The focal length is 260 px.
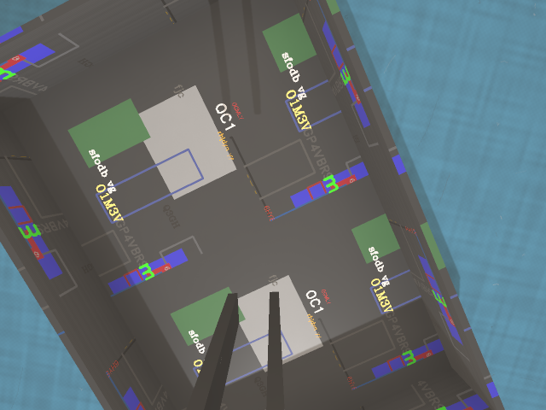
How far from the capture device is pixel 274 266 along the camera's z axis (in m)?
0.173

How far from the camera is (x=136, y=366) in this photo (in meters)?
0.168

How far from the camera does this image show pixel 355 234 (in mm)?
171

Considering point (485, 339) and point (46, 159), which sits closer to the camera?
point (46, 159)

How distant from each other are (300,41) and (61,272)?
0.629 ft

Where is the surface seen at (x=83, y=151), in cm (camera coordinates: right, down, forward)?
(-11.8, -3.3, 16.3)

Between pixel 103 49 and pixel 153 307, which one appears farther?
pixel 153 307

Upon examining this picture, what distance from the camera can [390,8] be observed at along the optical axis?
0.158m

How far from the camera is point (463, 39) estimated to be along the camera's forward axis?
0.161m

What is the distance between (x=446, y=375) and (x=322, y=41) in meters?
0.227

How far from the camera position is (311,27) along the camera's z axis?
147 millimetres

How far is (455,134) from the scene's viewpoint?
0.167 m

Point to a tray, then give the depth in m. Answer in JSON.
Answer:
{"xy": [219, 199], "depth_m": 0.168}

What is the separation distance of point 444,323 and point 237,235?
13.7cm

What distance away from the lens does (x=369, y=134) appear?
138 mm

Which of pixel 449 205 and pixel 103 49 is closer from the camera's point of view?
pixel 103 49

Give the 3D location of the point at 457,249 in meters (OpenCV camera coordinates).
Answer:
(0.124, 0.030, 0.176)

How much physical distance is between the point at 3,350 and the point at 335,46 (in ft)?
0.932
